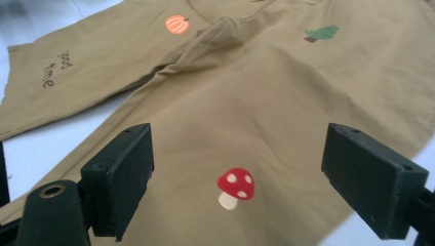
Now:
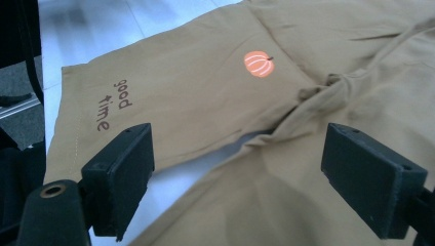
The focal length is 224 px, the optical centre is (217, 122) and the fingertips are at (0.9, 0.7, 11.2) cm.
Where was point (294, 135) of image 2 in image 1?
[198, 65]
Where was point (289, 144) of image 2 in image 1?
[196, 74]
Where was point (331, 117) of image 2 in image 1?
[231, 53]
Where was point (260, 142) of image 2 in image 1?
[169, 70]
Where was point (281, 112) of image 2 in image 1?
[183, 48]
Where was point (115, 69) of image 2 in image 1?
[58, 44]
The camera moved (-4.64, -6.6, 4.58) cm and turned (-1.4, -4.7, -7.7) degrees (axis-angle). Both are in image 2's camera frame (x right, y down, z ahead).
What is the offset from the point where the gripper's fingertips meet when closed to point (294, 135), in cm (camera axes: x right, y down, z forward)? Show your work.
Same point in image 1: (198, 65)
Lens distortion: small
Without the rotation = (198, 65) rotated by (1.4, 4.7, 7.7) degrees = (225, 58)
Parallax in y = 58 - 135 = -77 px
Pixels from centre = 58 - 122 = -64 px
Depth = (focal length · move down - pixels from centre · move ahead) / parallax = (224 · (-6.6) - (-64) · 4.58) / (-77) = (-1478.4 - (-293.12)) / (-77) = -1185.28 / (-77) = 15.4 cm
Right of the camera = (x - centre x) · depth / focal length = (294 - 217) · 15.4 / 224 = 5.3 cm
Down from the camera = (y - centre y) · depth / focal length = (135 - 122) · 15.4 / 224 = 0.9 cm
From the fingertips = (right, down, depth) - fingertips = (5.3, 0.9, 15.4) - (0.9, 0.7, 11.2) = (4.4, 0.2, 4.2) cm
Between the fingers? no
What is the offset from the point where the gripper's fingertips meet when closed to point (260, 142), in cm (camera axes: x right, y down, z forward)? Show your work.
Same point in image 1: (169, 70)
Lens distortion: small
Without the rotation = (169, 70) rotated by (1.4, 4.7, 7.7) degrees = (195, 60)
Parallax in y = 60 - 142 = -82 px
Pixels from centre = 60 - 122 = -62 px
Depth = (focal length · move down - pixels from centre · move ahead) / parallax = (224 · (-6.6) - (-62) · 4.58) / (-82) = (-1478.4 - (-283.96)) / (-82) = -1194.44 / (-82) = 14.6 cm
Right of the camera = (x - centre x) · depth / focal length = (260 - 217) · 14.6 / 224 = 2.8 cm
Down from the camera = (y - centre y) · depth / focal length = (142 - 122) · 14.6 / 224 = 1.3 cm
From the fingertips = (right, down, depth) - fingertips = (2.8, 1.3, 14.6) - (0.9, 0.7, 11.2) = (1.9, 0.6, 3.4) cm
Between the fingers? no
